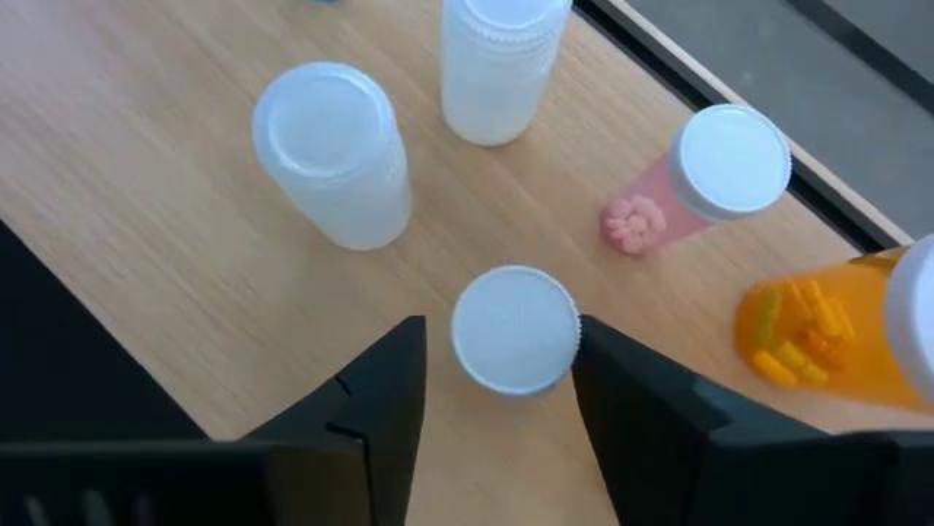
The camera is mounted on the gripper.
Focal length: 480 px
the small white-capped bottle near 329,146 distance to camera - 11 centimetres
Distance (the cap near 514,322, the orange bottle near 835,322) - 10 centimetres
